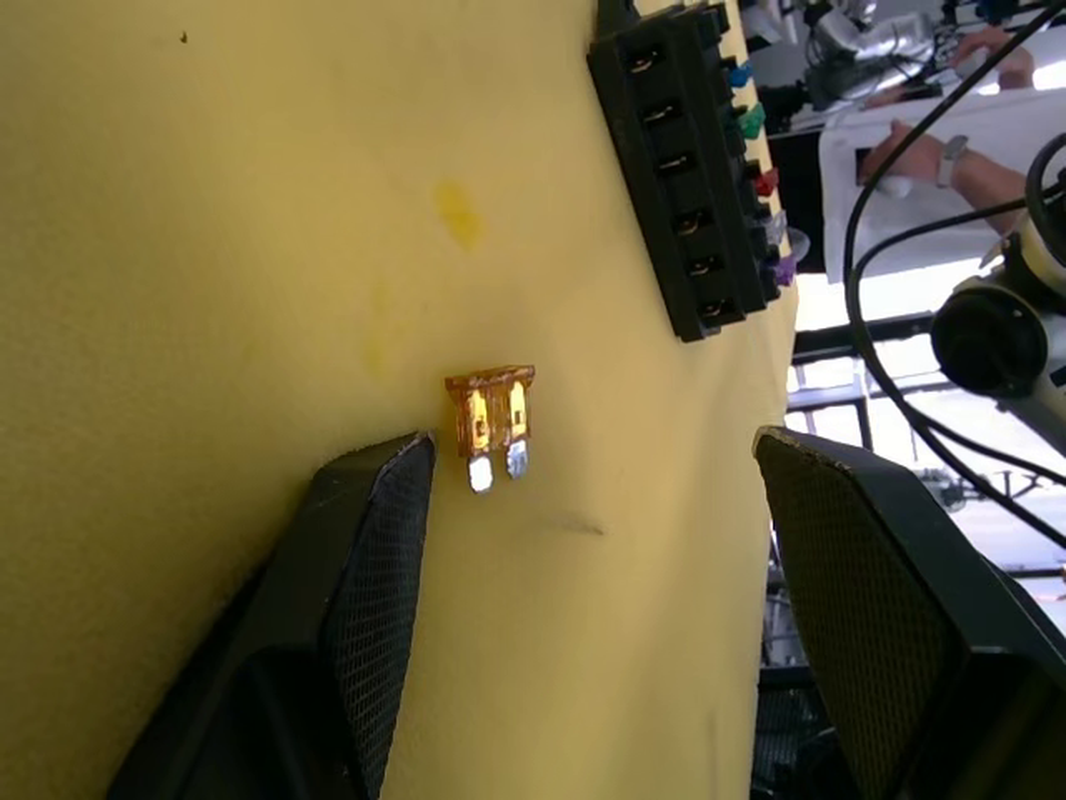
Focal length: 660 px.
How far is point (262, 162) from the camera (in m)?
0.08
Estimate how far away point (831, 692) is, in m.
0.07
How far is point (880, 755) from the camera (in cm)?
6.4
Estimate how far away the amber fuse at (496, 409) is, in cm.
11.0
